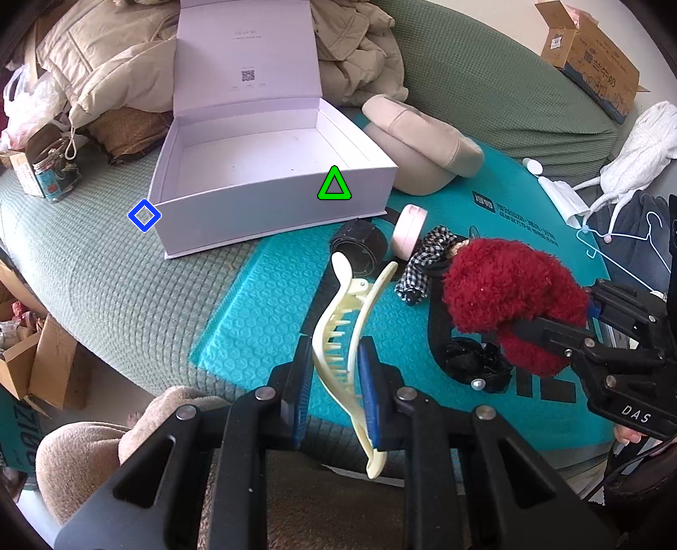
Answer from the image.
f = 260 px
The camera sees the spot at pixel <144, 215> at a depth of 0.257 m.
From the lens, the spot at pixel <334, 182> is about 0.244 m away.
